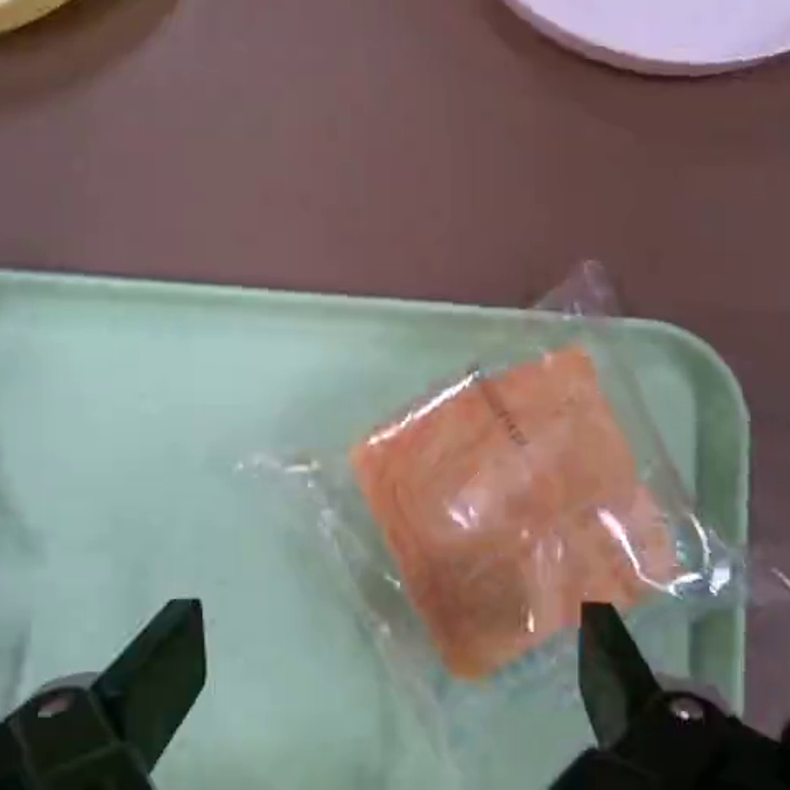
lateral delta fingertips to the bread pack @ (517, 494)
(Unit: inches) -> Just about 1.3 in right.
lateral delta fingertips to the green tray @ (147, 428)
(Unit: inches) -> Just about 3.5 in left.
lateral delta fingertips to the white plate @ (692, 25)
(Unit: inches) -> Just about 4.0 in right.
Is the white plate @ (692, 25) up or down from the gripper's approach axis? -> You'd move up.
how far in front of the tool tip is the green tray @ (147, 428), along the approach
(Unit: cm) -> Roughly 6.6 cm ahead of the tips.
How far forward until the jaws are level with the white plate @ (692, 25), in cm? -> 9.6 cm.
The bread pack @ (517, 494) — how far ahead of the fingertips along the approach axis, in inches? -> The bread pack @ (517, 494): 0.9 in.
